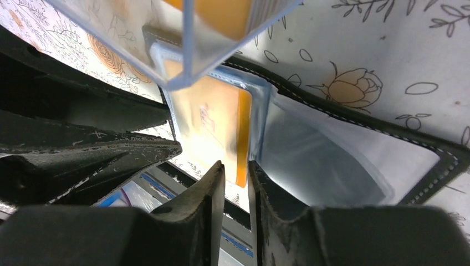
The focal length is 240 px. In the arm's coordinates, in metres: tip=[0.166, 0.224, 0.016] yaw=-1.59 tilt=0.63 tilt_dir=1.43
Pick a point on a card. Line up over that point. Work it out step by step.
Card: pixel (242, 138)
Spot straight below the gripper: (240, 159)
Offset right in the picture ≈ 0.001 m
Offset up in the picture ≈ 0.020 m
Picture right, in the arm's axes = (cos(yaw), sin(yaw)) = (cos(-1.59), sin(-1.59)) = (-0.019, -1.000)
Picture up, in the arm's axes = (-sin(yaw), cos(yaw)) = (1.000, -0.019)
Move = offset right × picture right + offset up × picture up = 0.001 × (-0.019, -1.000) + 0.020 × (1.000, -0.019) = (0.020, -0.001) m
Goal = tip + move = (0.166, 0.224) + (0.020, -0.001) = (0.186, 0.223) m
Distance to move = √(0.020² + (-0.001)²) = 0.02002 m
Lined up already (within 0.02 m)? 0.02002 ≥ 0.02, so no
